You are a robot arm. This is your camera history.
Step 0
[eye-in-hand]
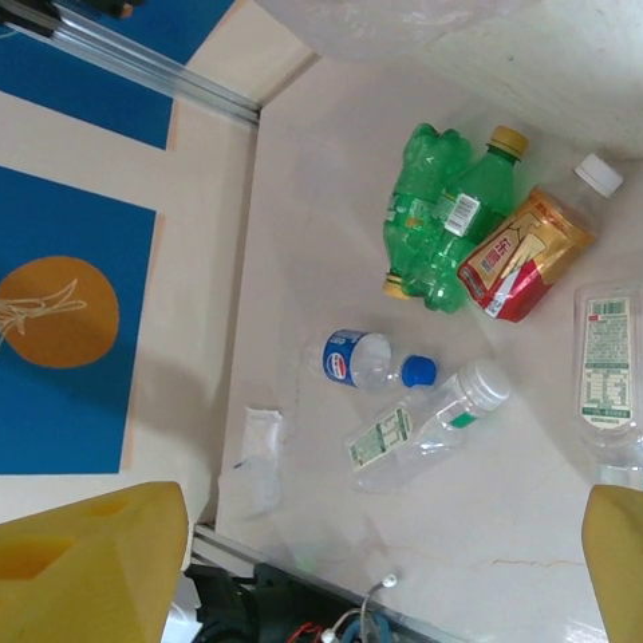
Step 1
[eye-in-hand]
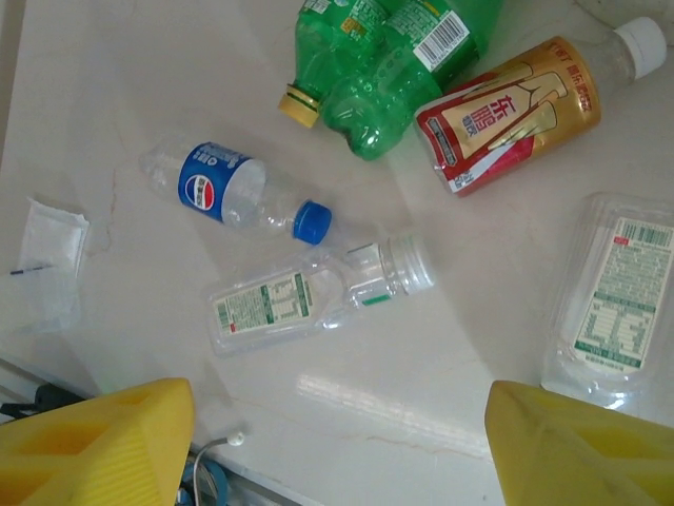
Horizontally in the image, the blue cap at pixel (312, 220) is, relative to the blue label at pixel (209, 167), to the right.
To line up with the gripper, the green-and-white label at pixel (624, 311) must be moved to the left in this image.
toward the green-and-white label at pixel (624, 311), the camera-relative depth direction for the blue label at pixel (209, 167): closer
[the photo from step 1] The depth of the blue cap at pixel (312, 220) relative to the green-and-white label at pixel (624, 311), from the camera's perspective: farther.
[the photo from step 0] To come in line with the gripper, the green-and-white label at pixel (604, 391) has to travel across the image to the left.
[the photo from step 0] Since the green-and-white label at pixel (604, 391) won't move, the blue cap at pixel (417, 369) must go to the right in the image to meet it.
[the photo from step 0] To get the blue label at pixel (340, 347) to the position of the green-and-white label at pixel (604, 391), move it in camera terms 17 cm right, 2 cm down and 21 cm back.
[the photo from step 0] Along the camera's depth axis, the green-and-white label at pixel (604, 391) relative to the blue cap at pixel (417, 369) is closer.
